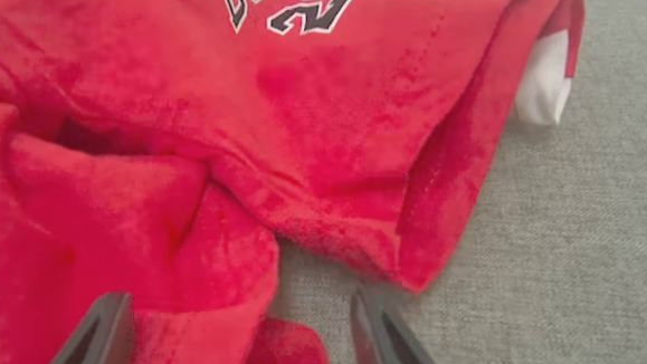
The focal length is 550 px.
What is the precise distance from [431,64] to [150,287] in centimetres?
9.0

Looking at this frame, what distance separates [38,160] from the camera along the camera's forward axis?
0.13 metres

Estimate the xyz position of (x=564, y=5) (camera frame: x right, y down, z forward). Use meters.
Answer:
(0.064, -0.046, 0.167)

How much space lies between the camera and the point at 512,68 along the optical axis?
0.506 ft

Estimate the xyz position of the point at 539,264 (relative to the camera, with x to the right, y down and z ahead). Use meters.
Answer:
(0.055, 0.021, 0.147)

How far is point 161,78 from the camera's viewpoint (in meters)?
0.15

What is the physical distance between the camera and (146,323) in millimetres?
105

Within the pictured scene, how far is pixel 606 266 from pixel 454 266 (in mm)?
37

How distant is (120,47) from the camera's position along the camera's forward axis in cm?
14.9

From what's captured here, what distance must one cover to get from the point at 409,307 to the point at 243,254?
4.4 cm

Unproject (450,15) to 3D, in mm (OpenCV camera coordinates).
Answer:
(32, -42, 158)

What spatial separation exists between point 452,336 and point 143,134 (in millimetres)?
93

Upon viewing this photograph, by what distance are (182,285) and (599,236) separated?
10.9cm

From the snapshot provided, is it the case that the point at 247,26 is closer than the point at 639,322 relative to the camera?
No

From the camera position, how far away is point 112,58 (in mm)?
148

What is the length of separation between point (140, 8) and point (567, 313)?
135mm

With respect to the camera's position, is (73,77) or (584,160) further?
(584,160)

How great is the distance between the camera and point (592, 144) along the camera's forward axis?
0.588 ft

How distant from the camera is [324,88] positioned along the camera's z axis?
15.9cm

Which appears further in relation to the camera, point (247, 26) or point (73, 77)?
point (247, 26)

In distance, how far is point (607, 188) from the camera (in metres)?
0.17
